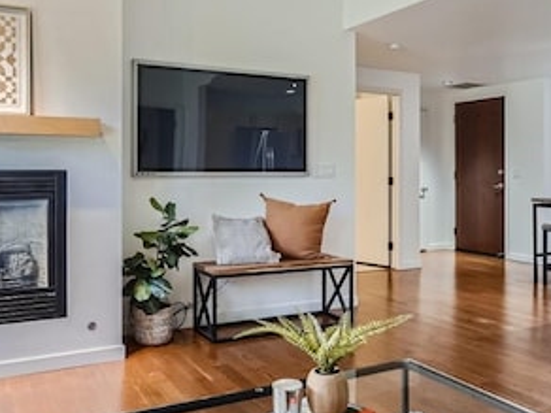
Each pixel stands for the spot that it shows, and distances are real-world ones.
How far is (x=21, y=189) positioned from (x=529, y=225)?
624cm

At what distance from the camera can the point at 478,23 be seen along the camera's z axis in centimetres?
459

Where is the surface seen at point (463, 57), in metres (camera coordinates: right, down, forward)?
(1.95, -1.56, 6.02)

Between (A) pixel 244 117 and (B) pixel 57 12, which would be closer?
(B) pixel 57 12

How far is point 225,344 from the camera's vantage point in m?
3.83

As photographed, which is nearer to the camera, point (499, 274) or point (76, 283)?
point (76, 283)

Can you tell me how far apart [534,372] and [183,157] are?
254cm

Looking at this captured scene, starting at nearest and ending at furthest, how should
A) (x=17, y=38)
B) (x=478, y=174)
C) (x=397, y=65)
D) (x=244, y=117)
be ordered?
(x=17, y=38)
(x=244, y=117)
(x=397, y=65)
(x=478, y=174)

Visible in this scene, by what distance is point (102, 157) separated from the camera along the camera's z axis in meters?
3.40

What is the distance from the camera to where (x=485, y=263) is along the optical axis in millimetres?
7299

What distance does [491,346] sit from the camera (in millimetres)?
3784

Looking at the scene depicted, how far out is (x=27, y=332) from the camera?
327 centimetres

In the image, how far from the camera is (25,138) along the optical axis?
10.4 ft

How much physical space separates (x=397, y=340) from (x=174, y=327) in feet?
4.98

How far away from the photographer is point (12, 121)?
117 inches

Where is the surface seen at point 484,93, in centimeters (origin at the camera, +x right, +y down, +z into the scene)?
(288, -158, 805)

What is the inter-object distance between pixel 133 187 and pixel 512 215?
18.0 ft

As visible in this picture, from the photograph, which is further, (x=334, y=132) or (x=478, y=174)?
(x=478, y=174)

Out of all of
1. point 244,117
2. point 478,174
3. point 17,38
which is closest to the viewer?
point 17,38

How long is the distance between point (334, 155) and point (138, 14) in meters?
1.86

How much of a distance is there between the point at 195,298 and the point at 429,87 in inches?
225

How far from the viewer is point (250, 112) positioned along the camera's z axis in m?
4.31

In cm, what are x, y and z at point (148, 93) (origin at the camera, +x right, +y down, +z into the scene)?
(-87, -78, 394)
